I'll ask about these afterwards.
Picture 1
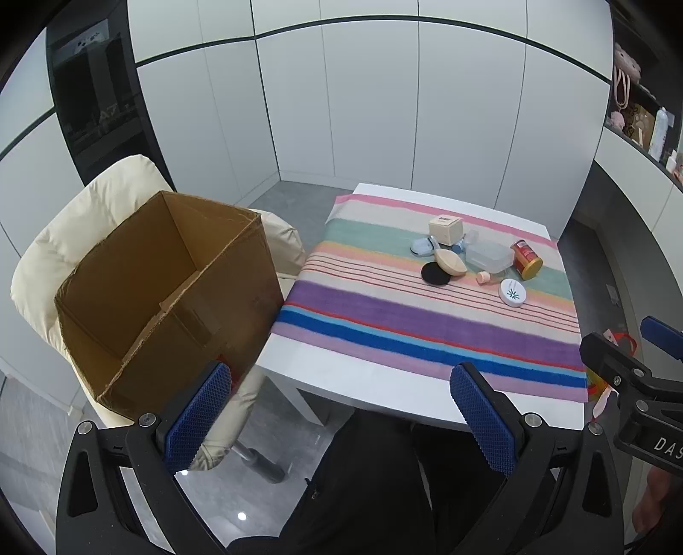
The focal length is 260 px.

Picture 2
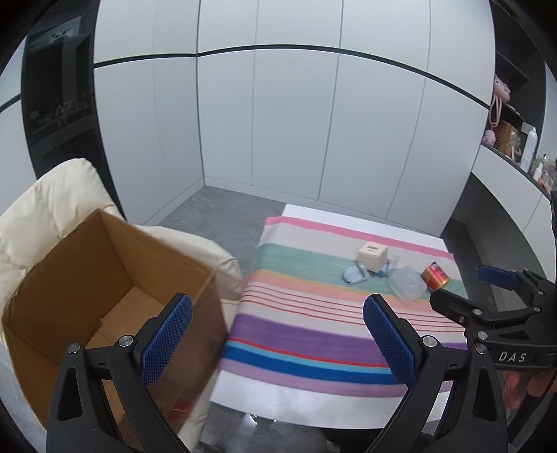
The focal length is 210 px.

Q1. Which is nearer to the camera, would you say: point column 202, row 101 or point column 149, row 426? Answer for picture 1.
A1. The closer one is point column 149, row 426.

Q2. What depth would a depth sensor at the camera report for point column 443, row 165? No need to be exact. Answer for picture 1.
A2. It's 114 centimetres away.

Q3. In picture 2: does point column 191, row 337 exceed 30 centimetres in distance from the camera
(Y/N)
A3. N

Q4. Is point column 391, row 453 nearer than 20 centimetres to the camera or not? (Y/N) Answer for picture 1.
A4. N

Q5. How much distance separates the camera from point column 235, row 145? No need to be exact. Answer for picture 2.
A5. About 131 centimetres.

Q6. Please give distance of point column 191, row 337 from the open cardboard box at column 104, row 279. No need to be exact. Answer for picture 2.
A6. Best guess: 28 centimetres.

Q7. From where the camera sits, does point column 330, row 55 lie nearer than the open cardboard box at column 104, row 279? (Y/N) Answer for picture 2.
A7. N

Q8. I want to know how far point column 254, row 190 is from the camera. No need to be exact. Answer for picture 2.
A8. Roughly 149 centimetres from the viewpoint.

